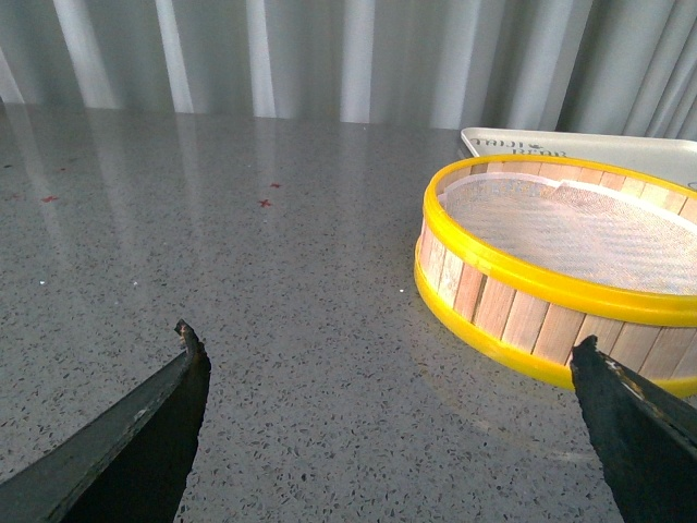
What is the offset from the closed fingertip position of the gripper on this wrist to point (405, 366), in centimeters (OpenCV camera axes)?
(2.4, 3.6, 15.1)

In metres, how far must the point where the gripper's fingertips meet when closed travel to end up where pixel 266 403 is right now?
0.143

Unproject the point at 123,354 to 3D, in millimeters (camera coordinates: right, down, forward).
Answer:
(-130, 50, 250)

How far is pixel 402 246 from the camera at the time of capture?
0.372m

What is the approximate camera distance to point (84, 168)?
0.499 meters

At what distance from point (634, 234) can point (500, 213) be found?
0.106 metres

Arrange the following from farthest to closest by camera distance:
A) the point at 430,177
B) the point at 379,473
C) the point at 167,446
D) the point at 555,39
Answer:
the point at 555,39
the point at 430,177
the point at 379,473
the point at 167,446

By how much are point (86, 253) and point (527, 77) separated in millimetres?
666

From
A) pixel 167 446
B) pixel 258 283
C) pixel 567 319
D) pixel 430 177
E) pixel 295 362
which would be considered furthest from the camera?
pixel 430 177

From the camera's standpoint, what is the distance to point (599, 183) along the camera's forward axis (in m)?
0.383

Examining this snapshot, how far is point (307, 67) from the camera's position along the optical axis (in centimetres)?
70.6

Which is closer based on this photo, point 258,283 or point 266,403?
point 266,403

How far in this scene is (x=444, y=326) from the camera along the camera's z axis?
285mm

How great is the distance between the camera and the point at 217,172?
0.505 m

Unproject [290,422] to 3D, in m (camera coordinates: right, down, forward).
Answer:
(-0.029, 0.077, 0.217)

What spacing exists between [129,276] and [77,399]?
0.116 metres

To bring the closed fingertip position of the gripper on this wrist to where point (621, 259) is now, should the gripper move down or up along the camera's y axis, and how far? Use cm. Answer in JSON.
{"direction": "up", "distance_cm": 2.7}

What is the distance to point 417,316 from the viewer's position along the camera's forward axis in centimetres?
29.3

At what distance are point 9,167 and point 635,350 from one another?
2.035 feet

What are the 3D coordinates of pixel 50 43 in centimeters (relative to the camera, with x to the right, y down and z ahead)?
(-48.2, -36.4, 69.7)

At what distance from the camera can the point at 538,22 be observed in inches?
25.20

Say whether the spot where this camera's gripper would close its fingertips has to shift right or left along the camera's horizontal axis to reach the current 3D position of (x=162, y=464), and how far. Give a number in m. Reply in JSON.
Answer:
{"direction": "left", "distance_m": 0.043}

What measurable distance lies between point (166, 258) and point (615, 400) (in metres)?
0.324

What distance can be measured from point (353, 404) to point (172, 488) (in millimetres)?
153

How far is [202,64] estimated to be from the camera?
692 millimetres

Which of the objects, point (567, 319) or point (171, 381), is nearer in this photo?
point (171, 381)
